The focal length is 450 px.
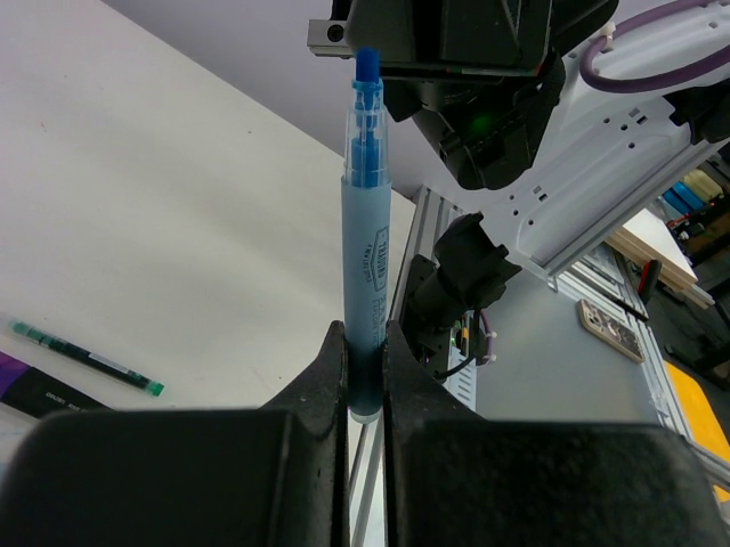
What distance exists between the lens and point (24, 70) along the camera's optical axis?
0.48 meters

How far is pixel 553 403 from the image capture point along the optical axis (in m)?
0.61

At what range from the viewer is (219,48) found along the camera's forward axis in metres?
0.71

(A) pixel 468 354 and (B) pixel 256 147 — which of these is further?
(B) pixel 256 147

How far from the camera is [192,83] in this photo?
0.63 m

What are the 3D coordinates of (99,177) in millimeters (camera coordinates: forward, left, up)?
(448, 275, 100)

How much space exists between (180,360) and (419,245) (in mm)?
399

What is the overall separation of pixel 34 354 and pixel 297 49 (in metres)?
0.57

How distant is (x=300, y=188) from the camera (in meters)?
0.61

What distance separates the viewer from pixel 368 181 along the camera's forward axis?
0.09 m

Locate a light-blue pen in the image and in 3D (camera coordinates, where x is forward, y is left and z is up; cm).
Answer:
(367, 228), at (9.9, 0.1, 1.0)

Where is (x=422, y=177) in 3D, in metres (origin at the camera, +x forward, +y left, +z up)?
(0.797, -0.091, 0.176)

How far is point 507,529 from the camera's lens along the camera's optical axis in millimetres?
30

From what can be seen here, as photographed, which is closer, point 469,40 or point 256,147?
point 469,40

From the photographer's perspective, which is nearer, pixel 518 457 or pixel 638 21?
pixel 518 457

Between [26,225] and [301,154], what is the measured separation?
37.3 centimetres

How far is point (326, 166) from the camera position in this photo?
0.68 m

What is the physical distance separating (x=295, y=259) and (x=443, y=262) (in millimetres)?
170
